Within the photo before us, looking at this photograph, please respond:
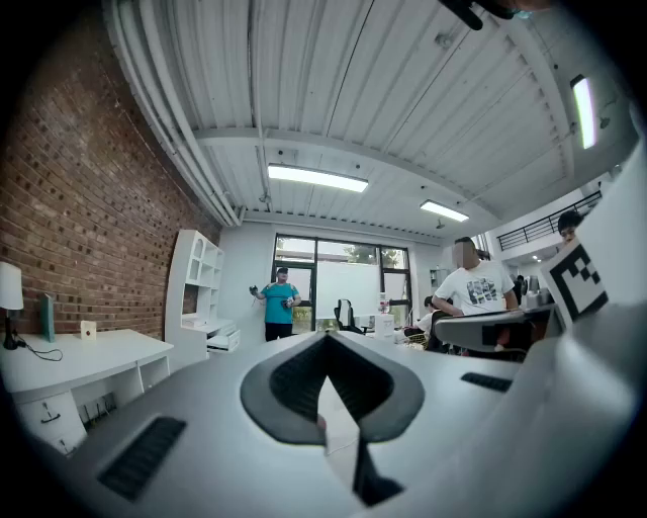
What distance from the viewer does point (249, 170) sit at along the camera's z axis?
5.788 feet

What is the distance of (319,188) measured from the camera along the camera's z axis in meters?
2.16

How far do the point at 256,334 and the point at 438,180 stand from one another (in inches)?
141.58

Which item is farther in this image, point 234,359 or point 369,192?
point 369,192

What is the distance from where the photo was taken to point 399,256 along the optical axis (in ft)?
11.82

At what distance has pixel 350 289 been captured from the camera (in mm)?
3169

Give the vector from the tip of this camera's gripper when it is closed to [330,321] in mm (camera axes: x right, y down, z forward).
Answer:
(126, 1181, 2825)

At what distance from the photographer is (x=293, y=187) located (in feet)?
7.06

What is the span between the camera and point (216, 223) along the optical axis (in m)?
2.37

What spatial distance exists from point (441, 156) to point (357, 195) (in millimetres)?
1309

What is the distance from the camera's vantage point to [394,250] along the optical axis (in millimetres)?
3610

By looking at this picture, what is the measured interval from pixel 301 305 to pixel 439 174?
123.16 inches

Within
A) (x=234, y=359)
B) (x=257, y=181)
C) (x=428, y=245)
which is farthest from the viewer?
(x=428, y=245)

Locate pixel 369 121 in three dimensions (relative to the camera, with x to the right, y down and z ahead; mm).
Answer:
(445, -1333, 1141)

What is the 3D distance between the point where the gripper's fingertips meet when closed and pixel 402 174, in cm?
202.3

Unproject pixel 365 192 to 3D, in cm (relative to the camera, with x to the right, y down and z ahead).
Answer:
(65.4, -104.5, 221.6)

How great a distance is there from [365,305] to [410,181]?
2.50 m

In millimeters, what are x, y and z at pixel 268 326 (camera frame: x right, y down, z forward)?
(-787, 954, 2018)

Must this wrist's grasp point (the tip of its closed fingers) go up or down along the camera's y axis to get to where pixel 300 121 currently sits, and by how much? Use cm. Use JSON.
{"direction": "up", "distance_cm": 139.7}

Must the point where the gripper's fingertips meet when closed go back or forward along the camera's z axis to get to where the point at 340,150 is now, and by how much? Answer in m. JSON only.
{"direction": "forward", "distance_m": 1.220}

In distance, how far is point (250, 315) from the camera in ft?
7.76

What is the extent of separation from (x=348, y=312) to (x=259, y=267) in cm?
178.7

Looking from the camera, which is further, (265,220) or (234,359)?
(265,220)

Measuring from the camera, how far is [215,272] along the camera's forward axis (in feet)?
6.85

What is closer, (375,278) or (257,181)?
(257,181)

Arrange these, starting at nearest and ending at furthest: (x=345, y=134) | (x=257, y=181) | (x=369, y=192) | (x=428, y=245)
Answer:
(x=345, y=134) → (x=257, y=181) → (x=369, y=192) → (x=428, y=245)

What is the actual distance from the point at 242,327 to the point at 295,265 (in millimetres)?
1504
